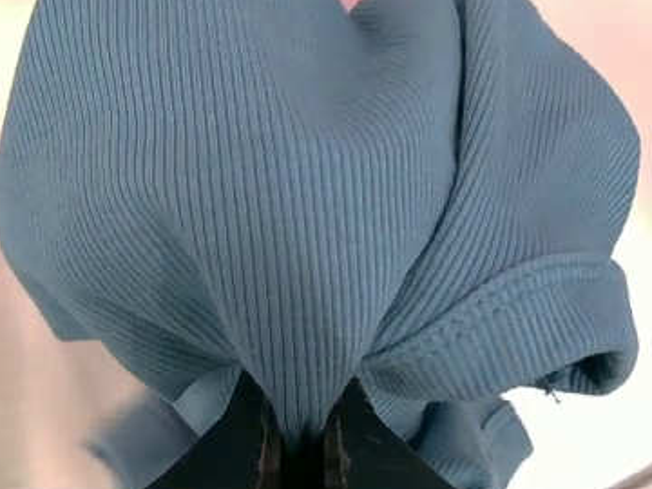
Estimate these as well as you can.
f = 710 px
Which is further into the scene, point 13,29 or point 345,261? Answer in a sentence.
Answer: In terms of distance to the camera, between point 13,29 and point 345,261 the larger belongs to point 13,29.
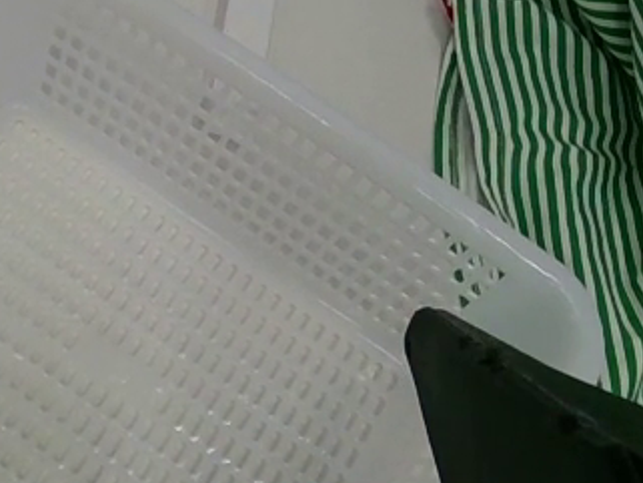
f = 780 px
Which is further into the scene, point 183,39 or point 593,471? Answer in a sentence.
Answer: In terms of distance to the camera, between point 183,39 and point 593,471 the larger belongs to point 183,39.
